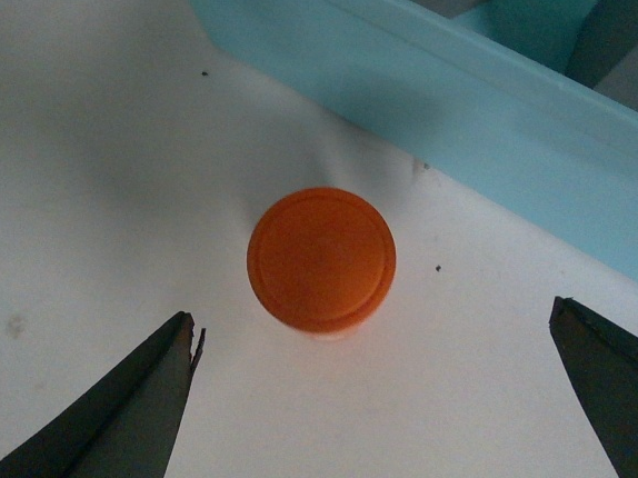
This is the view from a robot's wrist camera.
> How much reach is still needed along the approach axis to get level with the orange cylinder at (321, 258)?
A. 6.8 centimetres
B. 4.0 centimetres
B. 4.0 centimetres
